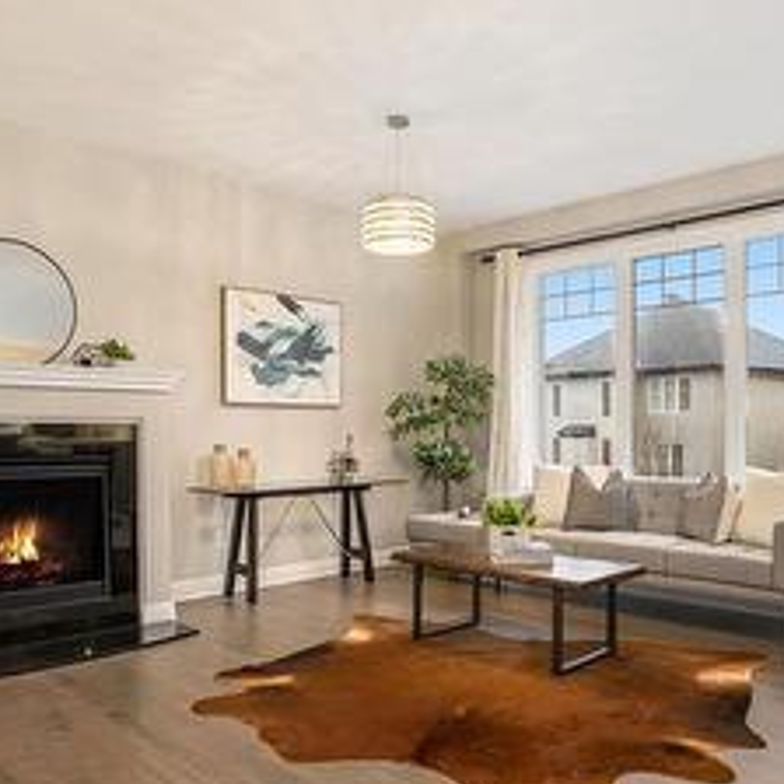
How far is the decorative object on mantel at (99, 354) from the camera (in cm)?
475.8
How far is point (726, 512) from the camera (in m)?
5.125
